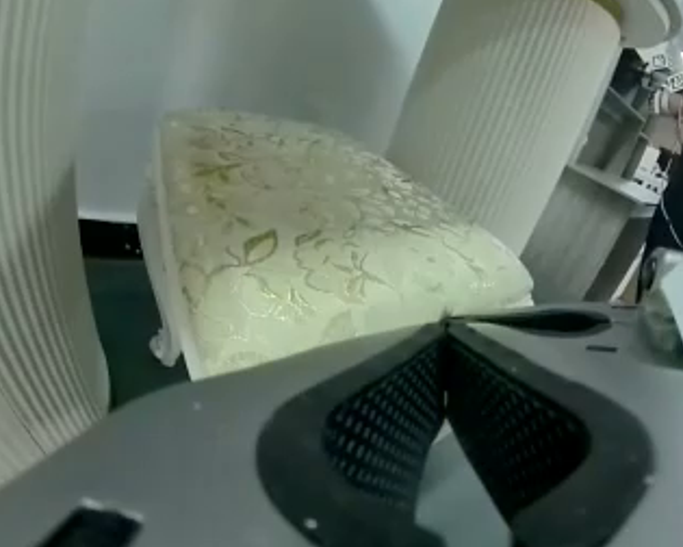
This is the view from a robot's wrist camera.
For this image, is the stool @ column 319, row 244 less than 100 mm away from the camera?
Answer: no
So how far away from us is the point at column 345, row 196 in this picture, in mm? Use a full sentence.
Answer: The point at column 345, row 196 is at a depth of 254 mm.
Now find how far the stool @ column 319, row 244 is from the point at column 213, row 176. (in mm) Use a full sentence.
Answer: A string stretched from the point at column 213, row 176 to the stool @ column 319, row 244 would measure 100 mm.
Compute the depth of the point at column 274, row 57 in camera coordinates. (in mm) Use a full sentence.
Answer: The camera is separated from the point at column 274, row 57 by 533 mm.
